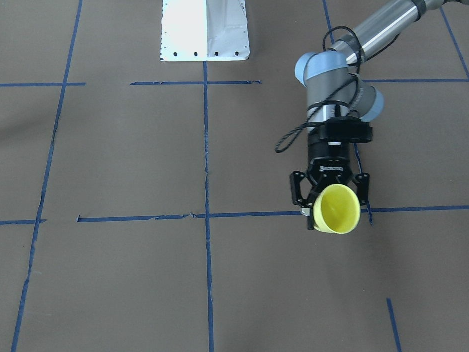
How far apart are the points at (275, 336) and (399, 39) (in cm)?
96.2
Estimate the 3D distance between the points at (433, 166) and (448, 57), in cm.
40.0
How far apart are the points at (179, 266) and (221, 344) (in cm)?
18.5
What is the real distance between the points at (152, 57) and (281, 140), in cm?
45.5
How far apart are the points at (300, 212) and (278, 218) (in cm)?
5.8
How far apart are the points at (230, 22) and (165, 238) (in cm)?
68.0
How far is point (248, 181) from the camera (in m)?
0.879
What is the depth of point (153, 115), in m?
0.945
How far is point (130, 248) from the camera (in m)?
0.794
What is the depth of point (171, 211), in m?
0.836
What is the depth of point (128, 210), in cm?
82.9
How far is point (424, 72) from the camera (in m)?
1.058
